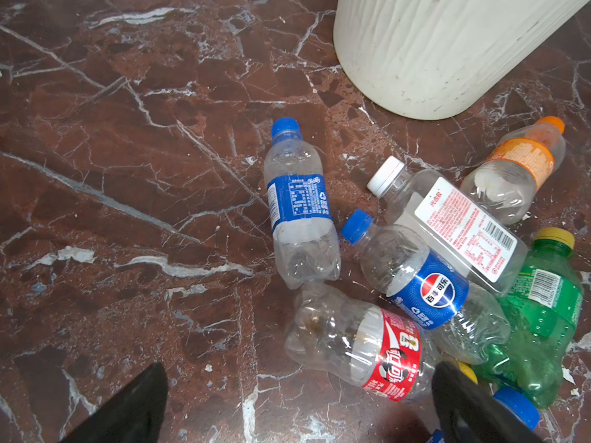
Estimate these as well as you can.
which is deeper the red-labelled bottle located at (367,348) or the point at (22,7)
The point at (22,7) is the more distant one.
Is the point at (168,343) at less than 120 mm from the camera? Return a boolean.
false
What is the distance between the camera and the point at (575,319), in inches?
Somewhere near 8.7 in.
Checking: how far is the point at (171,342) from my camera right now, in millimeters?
I'd say 236 mm.
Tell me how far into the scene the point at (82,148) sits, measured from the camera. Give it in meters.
I'd estimate 0.280 m.
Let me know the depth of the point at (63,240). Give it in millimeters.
About 252 mm from the camera.
